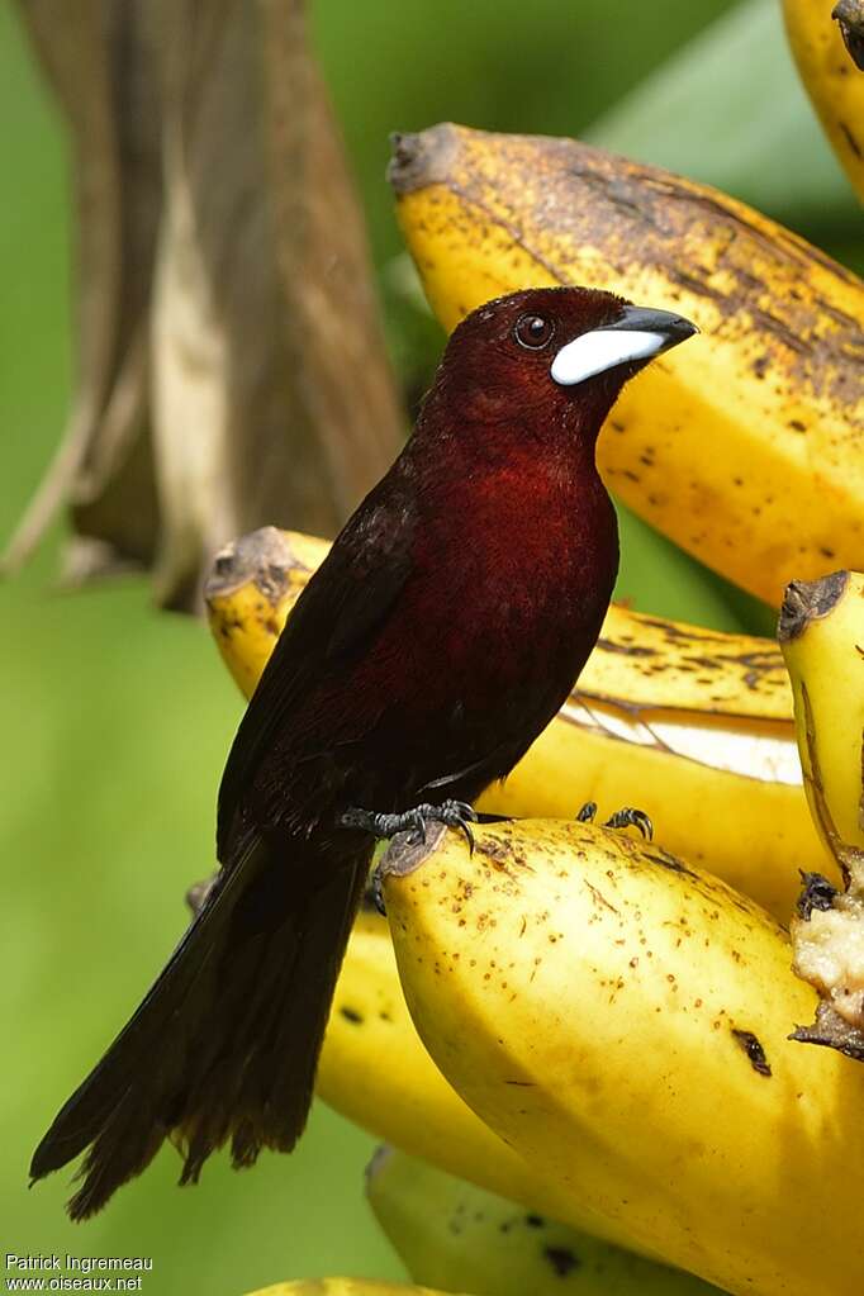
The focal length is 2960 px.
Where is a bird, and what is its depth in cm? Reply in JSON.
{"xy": [375, 727], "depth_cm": 46.5}
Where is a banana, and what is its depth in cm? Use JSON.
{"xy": [611, 725], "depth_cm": 47.1}
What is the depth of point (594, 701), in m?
0.47
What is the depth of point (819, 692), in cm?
38.9
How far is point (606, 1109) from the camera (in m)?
0.38
